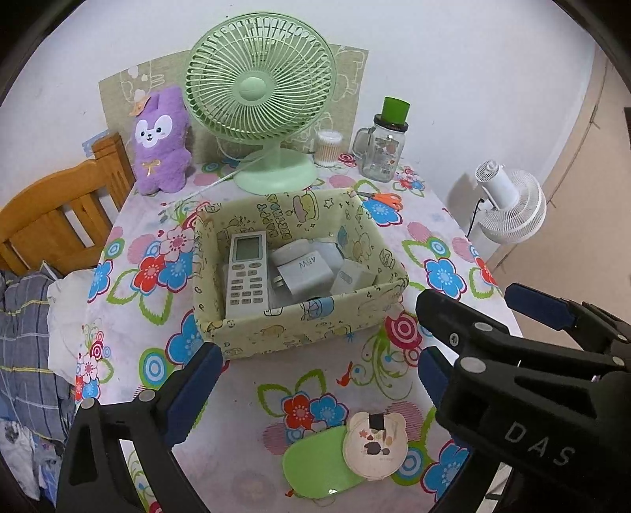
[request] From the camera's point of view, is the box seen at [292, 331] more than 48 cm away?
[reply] no
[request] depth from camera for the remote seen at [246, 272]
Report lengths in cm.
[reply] 25.4 cm
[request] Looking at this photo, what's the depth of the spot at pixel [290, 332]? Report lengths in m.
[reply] 0.218 m
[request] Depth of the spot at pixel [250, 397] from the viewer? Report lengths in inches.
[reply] 9.1 in
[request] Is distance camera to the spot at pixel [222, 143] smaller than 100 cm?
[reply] yes
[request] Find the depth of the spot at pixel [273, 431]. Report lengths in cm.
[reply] 21.2 cm
